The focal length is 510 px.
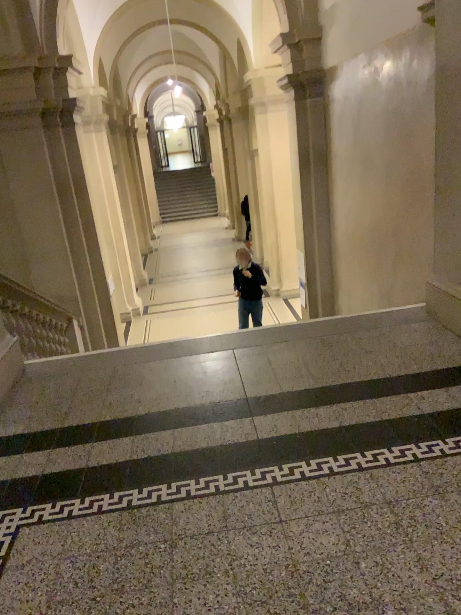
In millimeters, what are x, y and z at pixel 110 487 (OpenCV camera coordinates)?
(-506, 795, 2172)

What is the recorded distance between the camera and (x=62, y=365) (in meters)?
3.46

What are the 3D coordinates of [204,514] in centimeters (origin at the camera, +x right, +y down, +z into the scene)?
(-10, 82, 197)

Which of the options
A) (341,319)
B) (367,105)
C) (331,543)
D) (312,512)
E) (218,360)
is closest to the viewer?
(331,543)

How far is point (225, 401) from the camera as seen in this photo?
9.11ft

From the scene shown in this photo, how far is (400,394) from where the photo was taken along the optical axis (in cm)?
263

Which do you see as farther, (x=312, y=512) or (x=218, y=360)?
(x=218, y=360)

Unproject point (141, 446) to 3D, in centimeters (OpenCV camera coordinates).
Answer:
(-42, 69, 242)

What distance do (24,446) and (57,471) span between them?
35 cm

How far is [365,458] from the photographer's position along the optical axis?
214 cm

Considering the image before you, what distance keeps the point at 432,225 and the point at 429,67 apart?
124 cm

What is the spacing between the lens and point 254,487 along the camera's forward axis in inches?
81.7

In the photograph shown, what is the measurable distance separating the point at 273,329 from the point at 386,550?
2055mm

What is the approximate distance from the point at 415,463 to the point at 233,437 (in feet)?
2.71

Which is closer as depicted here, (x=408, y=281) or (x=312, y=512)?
(x=312, y=512)

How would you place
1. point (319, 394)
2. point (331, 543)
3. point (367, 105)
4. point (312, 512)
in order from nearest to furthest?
1. point (331, 543)
2. point (312, 512)
3. point (319, 394)
4. point (367, 105)

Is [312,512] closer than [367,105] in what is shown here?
Yes

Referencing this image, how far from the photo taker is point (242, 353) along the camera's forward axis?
3.34m

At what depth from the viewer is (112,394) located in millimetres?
3018

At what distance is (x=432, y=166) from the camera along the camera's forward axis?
11.6 feet

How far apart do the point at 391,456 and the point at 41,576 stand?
4.62 ft

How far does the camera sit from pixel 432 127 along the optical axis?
3785 millimetres

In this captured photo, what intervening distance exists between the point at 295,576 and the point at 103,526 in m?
0.78
